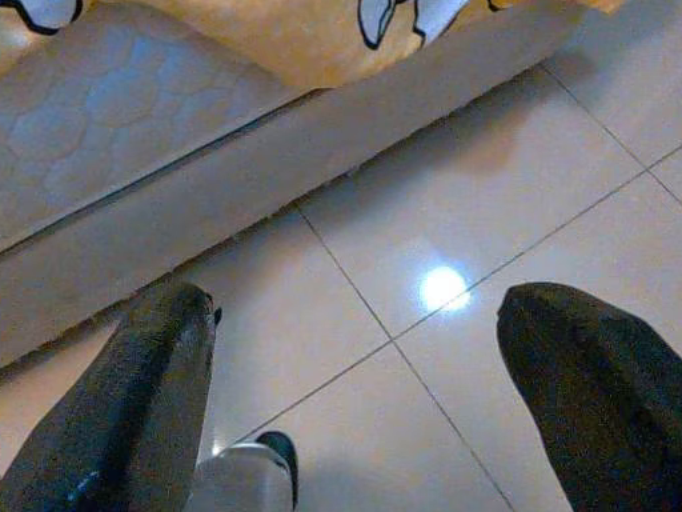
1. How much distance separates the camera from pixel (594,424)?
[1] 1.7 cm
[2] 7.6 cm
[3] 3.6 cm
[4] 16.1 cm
[2] 7.6 cm
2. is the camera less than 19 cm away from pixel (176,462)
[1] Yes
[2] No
[1] Yes
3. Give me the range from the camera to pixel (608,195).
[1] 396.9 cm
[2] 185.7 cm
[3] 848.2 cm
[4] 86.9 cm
[4] 86.9 cm
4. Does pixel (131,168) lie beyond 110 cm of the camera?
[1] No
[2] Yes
[1] No
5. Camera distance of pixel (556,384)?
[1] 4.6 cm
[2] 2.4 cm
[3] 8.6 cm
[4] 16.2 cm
[3] 8.6 cm
